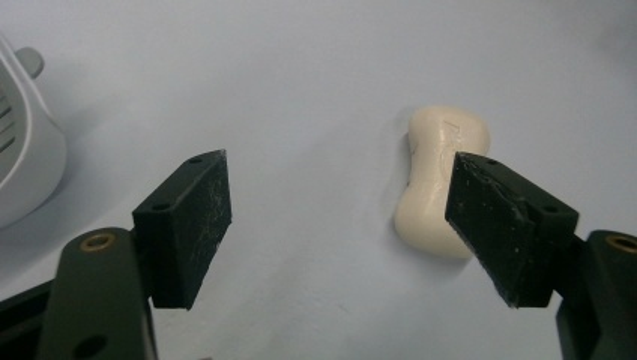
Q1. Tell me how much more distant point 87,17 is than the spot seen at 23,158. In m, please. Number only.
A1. 0.097

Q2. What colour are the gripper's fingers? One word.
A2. Black

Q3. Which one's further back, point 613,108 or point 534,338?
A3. point 613,108

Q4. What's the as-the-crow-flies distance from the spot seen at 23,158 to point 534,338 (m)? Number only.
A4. 0.271

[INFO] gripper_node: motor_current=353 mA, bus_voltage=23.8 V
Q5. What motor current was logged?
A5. The logged motor current was 353 mA.

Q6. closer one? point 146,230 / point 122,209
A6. point 146,230

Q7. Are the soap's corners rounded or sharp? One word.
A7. Rounded

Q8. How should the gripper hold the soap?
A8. Grip it gently around its narrow middle, as it may be slippery.

